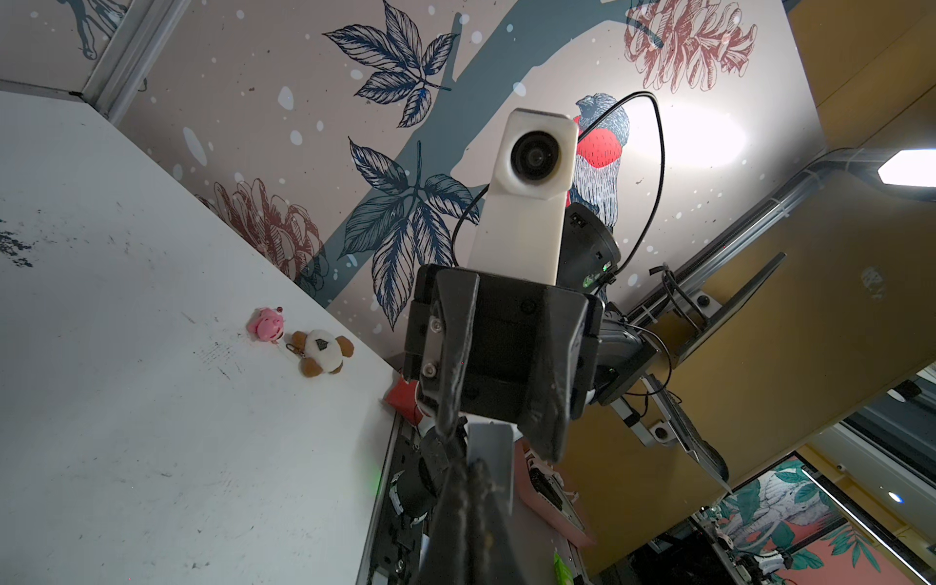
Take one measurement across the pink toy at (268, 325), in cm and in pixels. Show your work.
Physical size ~ 5.7 cm
Edge pixels: (247, 325), (283, 325)
Apparent size = 283 - 247 = 36 px
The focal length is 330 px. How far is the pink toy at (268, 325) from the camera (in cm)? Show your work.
Depth = focal length * physical size / apparent size = 330 * 5.7 / 36 = 52.2 cm
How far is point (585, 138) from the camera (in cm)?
60.7
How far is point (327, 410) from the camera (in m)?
0.506
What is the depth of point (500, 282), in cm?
16.4
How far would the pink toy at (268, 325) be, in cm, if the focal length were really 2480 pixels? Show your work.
Depth = focal length * physical size / apparent size = 2480 * 5.7 / 36 = 392.7 cm
